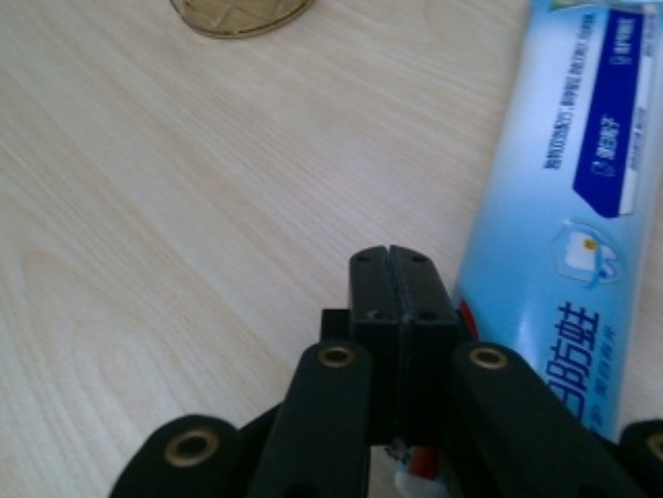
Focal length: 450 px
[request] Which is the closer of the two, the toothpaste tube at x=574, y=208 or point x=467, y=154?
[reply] The toothpaste tube at x=574, y=208
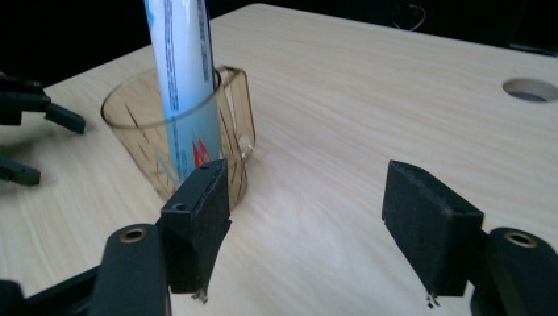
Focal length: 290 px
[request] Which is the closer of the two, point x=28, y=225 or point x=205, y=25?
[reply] Point x=205, y=25
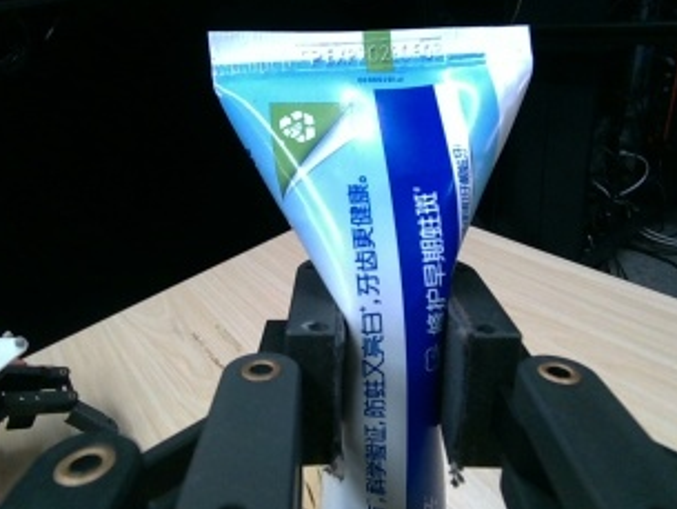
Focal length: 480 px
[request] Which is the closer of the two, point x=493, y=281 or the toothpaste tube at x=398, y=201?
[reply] The toothpaste tube at x=398, y=201
